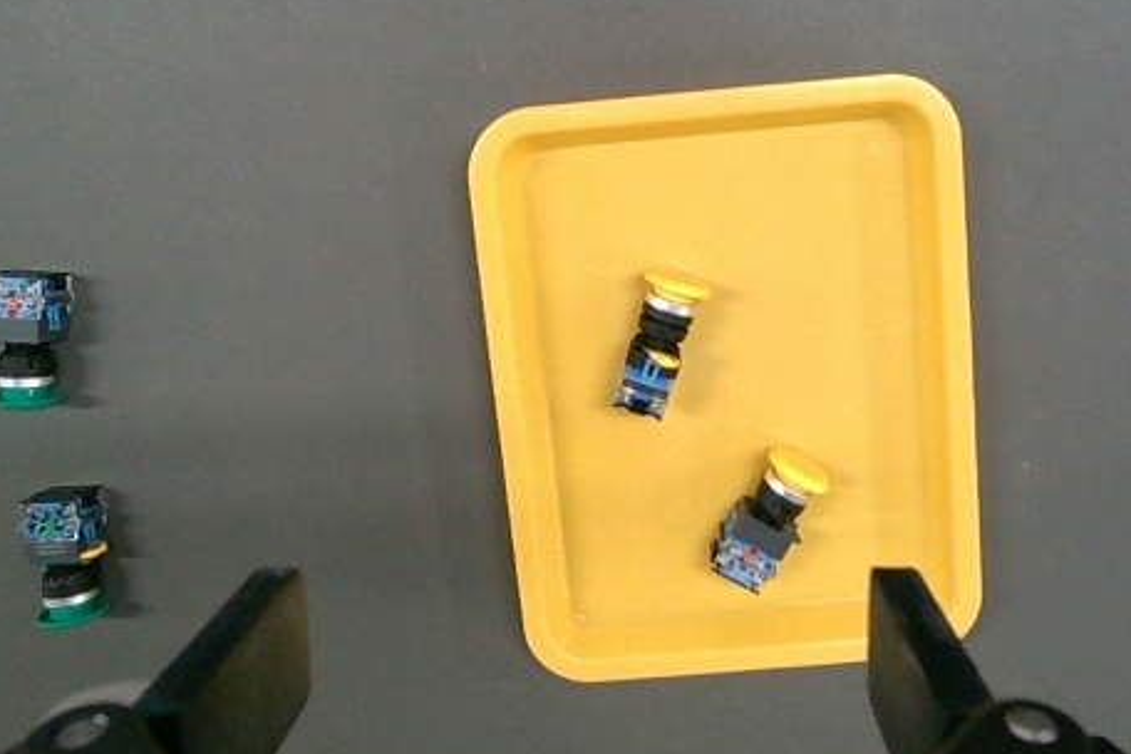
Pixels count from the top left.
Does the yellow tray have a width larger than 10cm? Yes
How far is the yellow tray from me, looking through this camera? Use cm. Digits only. 54.5
